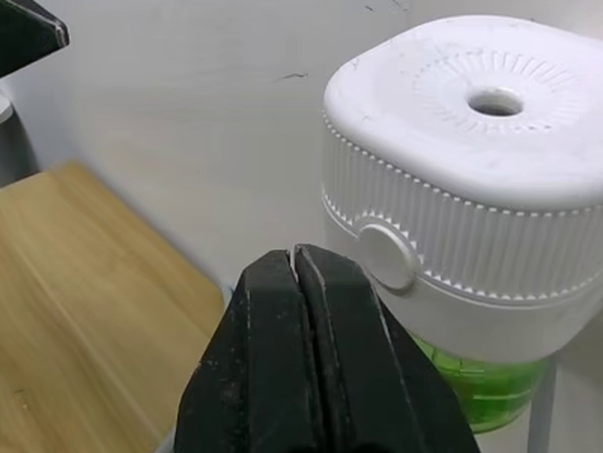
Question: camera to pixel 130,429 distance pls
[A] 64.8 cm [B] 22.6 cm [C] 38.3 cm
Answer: [C]

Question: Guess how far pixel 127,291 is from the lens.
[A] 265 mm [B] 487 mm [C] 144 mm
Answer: [B]

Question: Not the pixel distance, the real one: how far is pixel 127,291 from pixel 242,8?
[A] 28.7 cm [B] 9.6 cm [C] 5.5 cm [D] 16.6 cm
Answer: [A]

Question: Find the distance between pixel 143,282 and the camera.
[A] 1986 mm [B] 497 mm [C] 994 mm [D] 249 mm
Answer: [B]

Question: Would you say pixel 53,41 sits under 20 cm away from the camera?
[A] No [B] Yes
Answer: [B]

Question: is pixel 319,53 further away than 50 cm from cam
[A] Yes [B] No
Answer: [B]

